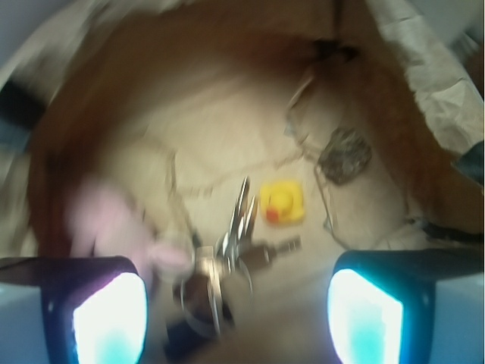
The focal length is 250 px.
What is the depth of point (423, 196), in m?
0.163
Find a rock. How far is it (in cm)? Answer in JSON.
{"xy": [345, 155], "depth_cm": 16.8}
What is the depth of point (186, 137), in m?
0.201
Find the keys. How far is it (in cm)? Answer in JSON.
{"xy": [236, 242], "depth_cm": 18.6}
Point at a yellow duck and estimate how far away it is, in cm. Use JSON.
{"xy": [283, 202], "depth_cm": 16.9}
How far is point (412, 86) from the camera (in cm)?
9.8
